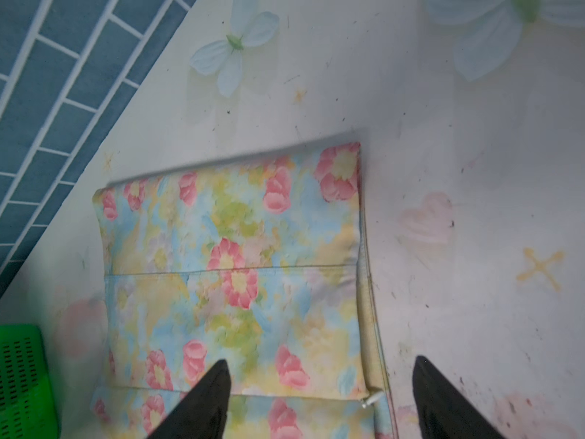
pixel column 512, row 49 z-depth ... 0.15 meters
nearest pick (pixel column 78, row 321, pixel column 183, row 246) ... pixel column 183, row 246
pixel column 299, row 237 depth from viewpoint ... 0.21 meters
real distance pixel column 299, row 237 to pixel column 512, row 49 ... 0.19 meters
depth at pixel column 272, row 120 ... 0.24 meters
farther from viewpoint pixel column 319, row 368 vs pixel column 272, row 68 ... pixel column 272, row 68
